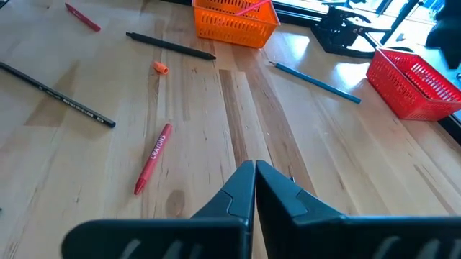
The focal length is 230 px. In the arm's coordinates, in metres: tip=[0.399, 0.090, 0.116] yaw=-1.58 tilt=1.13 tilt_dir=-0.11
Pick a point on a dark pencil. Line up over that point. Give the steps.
Dark pencil: pixel (58, 94)
Where the gripper would land: (216, 249)
Gap right in the image ≈ -0.185 m
Gap up in the image ≈ 0.140 m
Image right, in the arm's axes = (cos(yaw), sin(yaw)) = (cos(-1.58), sin(-1.58)) = (-0.009, -1.000)
Image up, in the arm's axes = (-sin(yaw), cos(yaw)) = (1.000, -0.009)
Move = gap right × image right + gap up × image up = -0.185 × (-0.009, -1.000) + 0.140 × (1.000, -0.009) = (0.142, 0.184) m
New position = tip + move = (0.399, 0.090) + (0.142, 0.184) = (0.541, 0.274) m
Length of the move = √(0.142² + 0.184²) = 0.232 m
Lined up already (within 0.02 m)? 0.232 ≥ 0.02, so no
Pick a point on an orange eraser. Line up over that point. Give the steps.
Orange eraser: pixel (160, 67)
Where the gripper would land: (216, 249)
Gap right in the image ≈ -0.094 m
Gap up in the image ≈ 0.222 m
Image right, in the arm's axes = (cos(yaw), sin(yaw)) = (cos(-1.58), sin(-1.58)) = (-0.009, -1.000)
Image up, in the arm's axes = (-sin(yaw), cos(yaw)) = (1.000, -0.009)
Move = gap right × image right + gap up × image up = -0.094 × (-0.009, -1.000) + 0.222 × (1.000, -0.009) = (0.223, 0.092) m
New position = tip + move = (0.399, 0.090) + (0.223, 0.092) = (0.622, 0.182) m
Length of the move = √(0.223² + 0.092²) = 0.241 m
Lined up already (within 0.02 m)? 0.241 ≥ 0.02, so no
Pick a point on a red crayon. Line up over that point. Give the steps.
Red crayon: pixel (153, 158)
Where the gripper would land: (216, 249)
Gap right in the image ≈ -0.069 m
Gap up in the image ≈ 0.075 m
Image right, in the arm's axes = (cos(yaw), sin(yaw)) = (cos(-1.58), sin(-1.58)) = (-0.009, -1.000)
Image up, in the arm's axes = (-sin(yaw), cos(yaw)) = (1.000, -0.009)
Move = gap right × image right + gap up × image up = -0.069 × (-0.009, -1.000) + 0.075 × (1.000, -0.009) = (0.076, 0.068) m
New position = tip + move = (0.399, 0.090) + (0.076, 0.068) = (0.475, 0.158) m
Length of the move = √(0.076² + 0.068²) = 0.102 m
Lined up already (within 0.02 m)? 0.102 ≥ 0.02, so no
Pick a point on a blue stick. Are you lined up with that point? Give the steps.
Blue stick: pixel (317, 82)
Where the gripper would land: (216, 249)
Gap right in the image ≈ 0.158 m
Gap up in the image ≈ 0.277 m
Image right, in the arm's axes = (cos(yaw), sin(yaw)) = (cos(-1.58), sin(-1.58)) = (-0.009, -1.000)
Image up, in the arm's axes = (-sin(yaw), cos(yaw)) = (1.000, -0.009)
Move = gap right × image right + gap up × image up = 0.158 × (-0.009, -1.000) + 0.277 × (1.000, -0.009) = (0.276, -0.160) m
New position = tip + move = (0.399, 0.090) + (0.276, -0.160) = (0.675, -0.070) m
Length of the move = √(0.276² + (-0.160)²) = 0.319 m
Lined up (within 0.02 m)? 0.319 ≥ 0.02, so no
